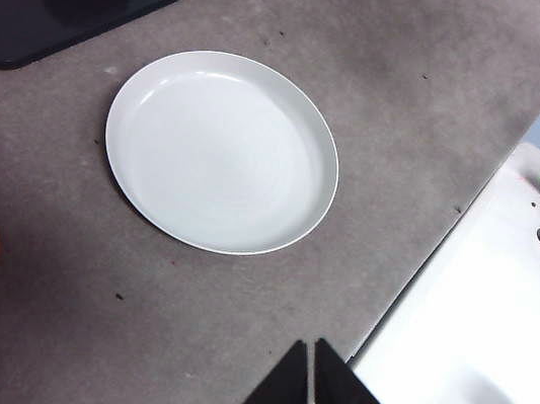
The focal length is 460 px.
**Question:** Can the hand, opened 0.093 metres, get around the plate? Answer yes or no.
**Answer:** no

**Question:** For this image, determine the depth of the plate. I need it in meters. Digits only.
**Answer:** 0.384

